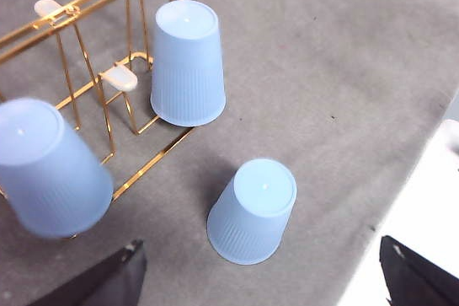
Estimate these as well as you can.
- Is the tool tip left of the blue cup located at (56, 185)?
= no
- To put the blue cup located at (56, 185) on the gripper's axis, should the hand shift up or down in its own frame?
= down
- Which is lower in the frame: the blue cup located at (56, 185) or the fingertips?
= the fingertips
